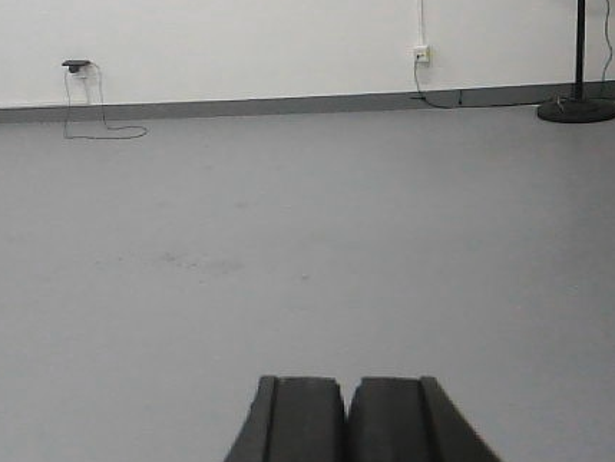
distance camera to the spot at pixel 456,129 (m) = 3.453
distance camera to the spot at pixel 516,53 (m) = 3.707
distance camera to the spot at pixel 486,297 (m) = 1.919
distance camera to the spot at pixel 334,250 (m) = 2.324
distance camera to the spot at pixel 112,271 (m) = 2.376
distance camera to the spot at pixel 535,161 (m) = 2.908
